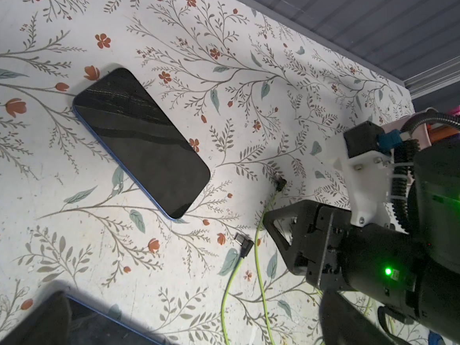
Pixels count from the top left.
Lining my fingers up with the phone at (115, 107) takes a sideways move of 0.07 m left.
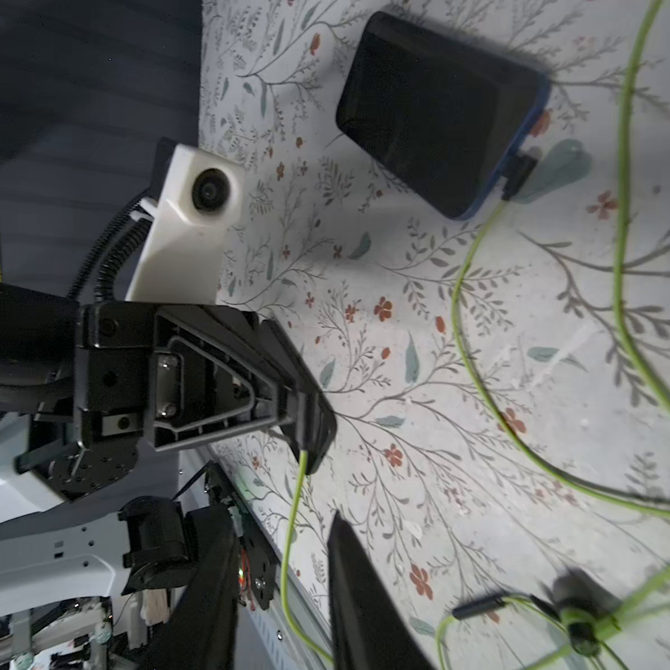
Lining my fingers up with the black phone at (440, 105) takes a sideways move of 0.09 m right.
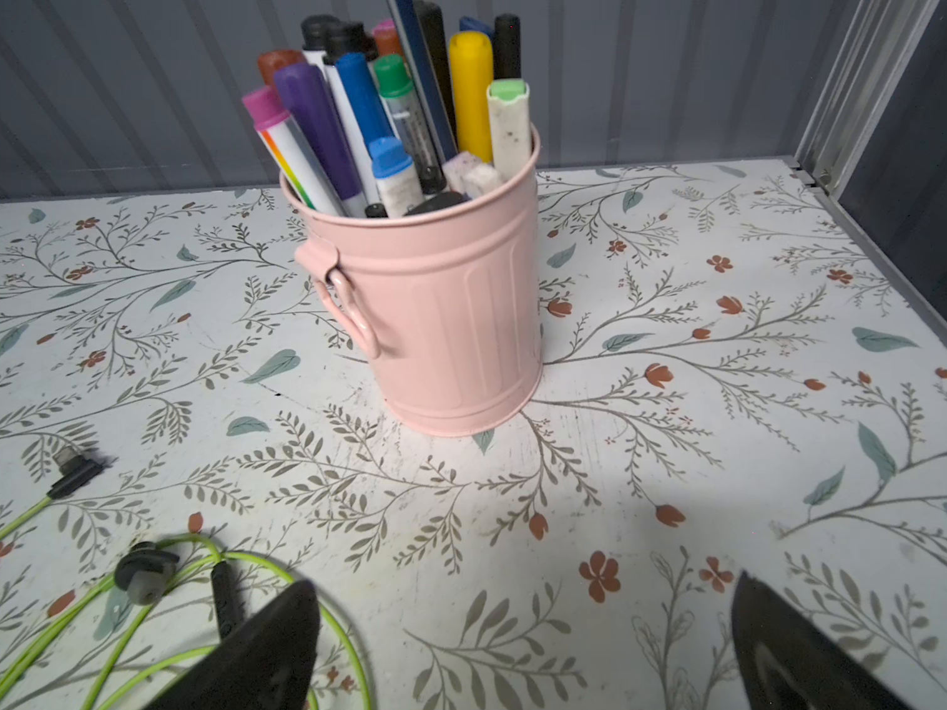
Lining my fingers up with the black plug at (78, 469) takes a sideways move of 0.22 m left.
